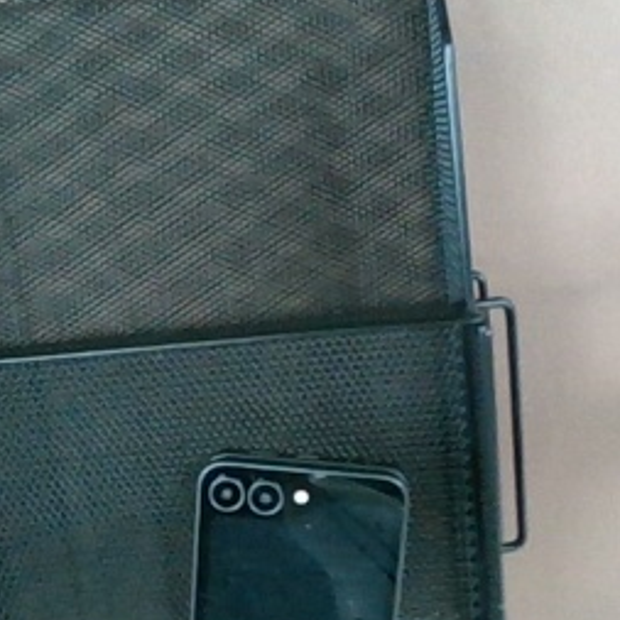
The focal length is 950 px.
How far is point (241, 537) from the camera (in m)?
0.326
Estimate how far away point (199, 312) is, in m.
0.448
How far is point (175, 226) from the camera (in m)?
0.437
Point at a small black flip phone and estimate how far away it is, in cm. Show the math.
Pixel: (300, 577)
Edge pixels: (195, 565), (400, 582)
Span in pixels = √((400 − 195)² + (582 − 565)²) = 206 px
Actual span ≈ 7.1 cm
Distance from the camera = focal length × actual span ÷ span in pixels = 950 × 7.1 ÷ 206 = 32.7 cm
